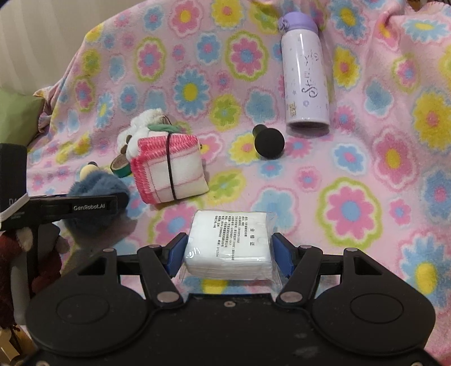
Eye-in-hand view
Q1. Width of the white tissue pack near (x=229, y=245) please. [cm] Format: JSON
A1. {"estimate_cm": 5}

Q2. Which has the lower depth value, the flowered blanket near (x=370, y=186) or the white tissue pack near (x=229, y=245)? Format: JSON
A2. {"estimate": "white tissue pack"}

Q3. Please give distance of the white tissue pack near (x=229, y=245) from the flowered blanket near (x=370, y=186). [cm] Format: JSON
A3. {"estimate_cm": 17}

